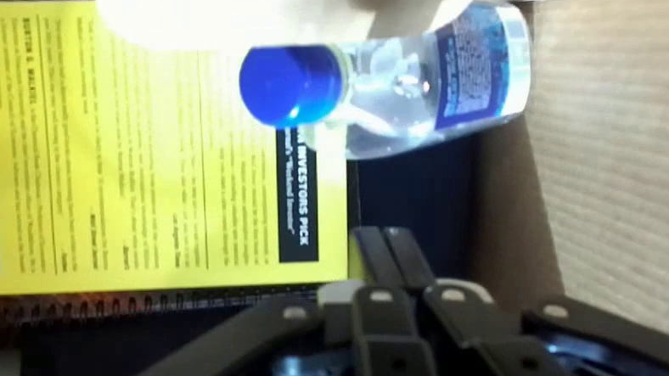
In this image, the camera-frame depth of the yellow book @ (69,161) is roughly 28.6 cm.
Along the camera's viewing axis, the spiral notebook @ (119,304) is 32.2 cm out.
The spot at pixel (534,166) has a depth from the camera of 33.8 cm.
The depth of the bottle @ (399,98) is 22.3 cm.
